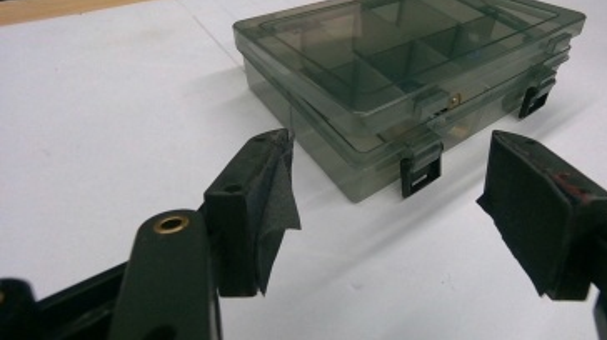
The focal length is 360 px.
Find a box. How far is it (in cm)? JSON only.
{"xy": [404, 52], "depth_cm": 24.5}
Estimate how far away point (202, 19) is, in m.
0.33
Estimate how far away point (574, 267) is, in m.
0.07
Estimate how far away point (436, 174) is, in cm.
20.3
